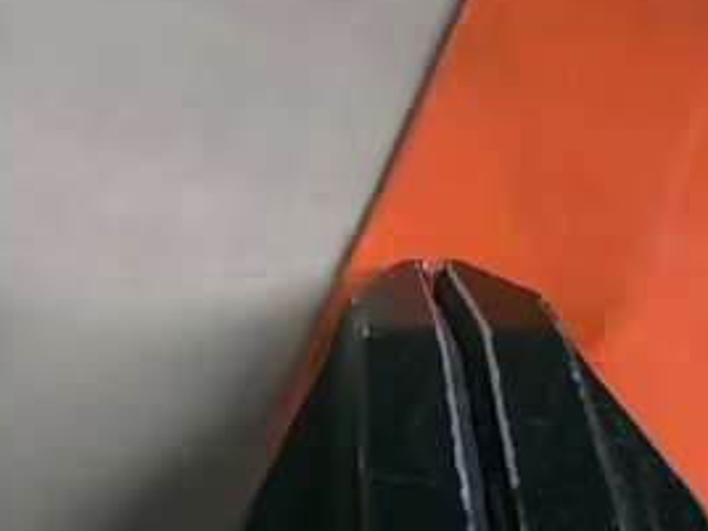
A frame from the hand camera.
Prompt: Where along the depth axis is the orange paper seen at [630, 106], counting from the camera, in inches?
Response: I'd say 4.9 in.

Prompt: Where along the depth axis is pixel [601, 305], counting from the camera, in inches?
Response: I'd say 4.1 in.

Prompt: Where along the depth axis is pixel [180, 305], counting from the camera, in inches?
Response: I'd say 3.9 in.

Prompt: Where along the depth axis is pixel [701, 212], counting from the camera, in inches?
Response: I'd say 4.6 in.

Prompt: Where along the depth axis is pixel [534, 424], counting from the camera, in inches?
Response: I'd say 2.7 in.

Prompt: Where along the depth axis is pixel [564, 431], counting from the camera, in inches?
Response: I'd say 2.7 in.

